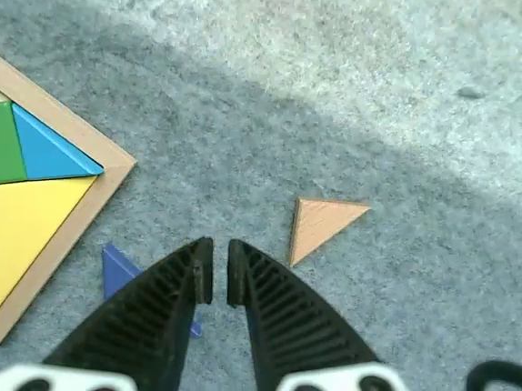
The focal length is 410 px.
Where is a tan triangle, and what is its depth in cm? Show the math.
Pixel: (320, 218)
Opposite edges: (302, 198), (330, 237)
Apparent span = √((330 − 302)² + (237 − 198)²) = 48 px
Physical span ≈ 2.4 cm
Depth = focal length × physical span / apparent span = 410 × 2.4 / 48 = 20.5 cm
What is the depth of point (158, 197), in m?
0.20
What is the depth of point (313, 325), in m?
0.09
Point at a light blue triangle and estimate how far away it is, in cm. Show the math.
Pixel: (50, 156)
Opposite edges: (28, 178), (59, 135)
Apparent span = √((59 − 28)² + (178 − 135)²) = 53 px
Physical span ≈ 2.5 cm
Depth = focal length × physical span / apparent span = 410 × 2.5 / 53 = 19.3 cm
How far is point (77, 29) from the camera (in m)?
0.18
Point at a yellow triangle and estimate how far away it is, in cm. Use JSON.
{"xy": [5, 223], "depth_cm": 18.8}
